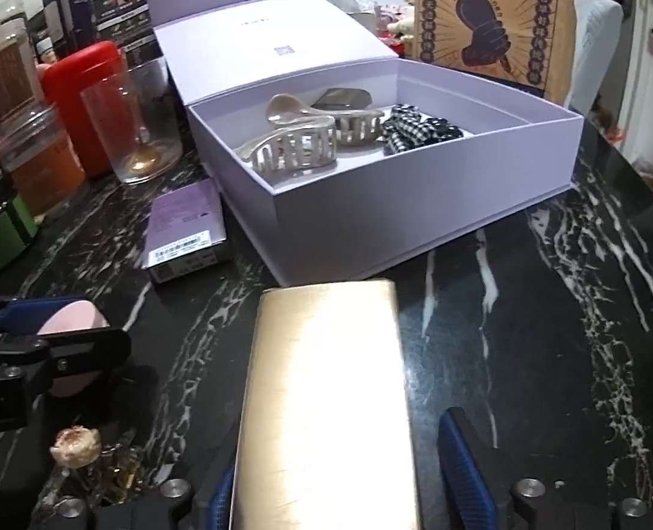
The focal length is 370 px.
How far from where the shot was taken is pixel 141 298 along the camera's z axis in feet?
0.634

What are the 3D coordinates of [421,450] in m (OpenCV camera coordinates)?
(0.032, 0.063, 0.112)

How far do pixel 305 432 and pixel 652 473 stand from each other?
133 mm

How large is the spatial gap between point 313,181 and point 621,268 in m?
0.178

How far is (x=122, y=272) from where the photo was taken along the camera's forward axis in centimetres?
21.7

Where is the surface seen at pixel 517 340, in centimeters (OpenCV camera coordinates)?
(8.1, 3.1, 14.1)

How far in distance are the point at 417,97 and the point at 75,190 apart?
36.5cm

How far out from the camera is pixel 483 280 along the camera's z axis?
170 millimetres

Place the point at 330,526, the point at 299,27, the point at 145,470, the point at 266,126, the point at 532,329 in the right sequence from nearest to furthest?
the point at 330,526 → the point at 145,470 → the point at 532,329 → the point at 266,126 → the point at 299,27

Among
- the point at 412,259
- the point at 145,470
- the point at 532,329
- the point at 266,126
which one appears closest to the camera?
the point at 145,470

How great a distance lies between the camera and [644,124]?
131.0 cm

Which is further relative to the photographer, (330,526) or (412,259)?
(412,259)

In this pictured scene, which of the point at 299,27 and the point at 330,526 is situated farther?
the point at 299,27

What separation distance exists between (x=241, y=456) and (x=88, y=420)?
0.105 m

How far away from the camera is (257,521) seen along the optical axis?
7.0 cm

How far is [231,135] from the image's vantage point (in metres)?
0.322

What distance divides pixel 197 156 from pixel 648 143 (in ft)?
7.119

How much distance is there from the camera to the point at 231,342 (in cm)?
16.0

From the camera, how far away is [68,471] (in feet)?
0.291

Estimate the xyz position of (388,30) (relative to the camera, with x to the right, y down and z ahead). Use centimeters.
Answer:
(8.9, -38.3, 50.8)

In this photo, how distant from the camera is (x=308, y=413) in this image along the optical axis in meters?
0.092

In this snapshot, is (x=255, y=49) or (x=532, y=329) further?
(x=255, y=49)

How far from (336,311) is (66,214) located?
346mm
